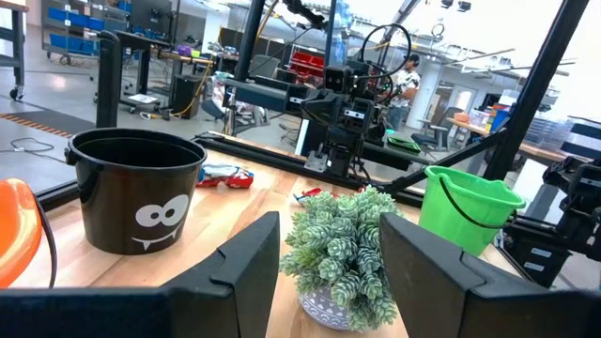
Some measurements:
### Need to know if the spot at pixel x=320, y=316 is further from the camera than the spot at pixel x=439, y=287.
Yes.

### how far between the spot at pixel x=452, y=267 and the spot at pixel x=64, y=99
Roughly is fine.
About 4903 mm.

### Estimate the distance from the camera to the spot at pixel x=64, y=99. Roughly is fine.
Looks like 3793 mm.

